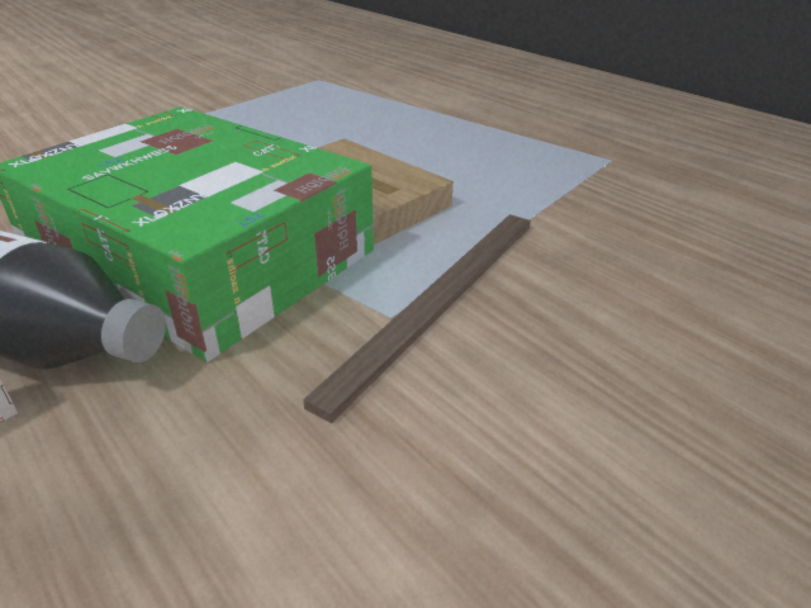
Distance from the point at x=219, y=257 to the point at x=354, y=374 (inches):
3.7
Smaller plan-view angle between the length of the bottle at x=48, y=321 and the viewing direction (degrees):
70
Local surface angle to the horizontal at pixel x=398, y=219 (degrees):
90
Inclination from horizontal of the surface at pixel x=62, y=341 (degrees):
89
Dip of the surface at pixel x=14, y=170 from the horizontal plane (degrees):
1
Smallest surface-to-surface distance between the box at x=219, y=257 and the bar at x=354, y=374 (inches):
2.4
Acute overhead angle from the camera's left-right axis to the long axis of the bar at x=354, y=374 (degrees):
57
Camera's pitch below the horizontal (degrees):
36
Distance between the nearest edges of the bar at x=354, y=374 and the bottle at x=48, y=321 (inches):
3.3
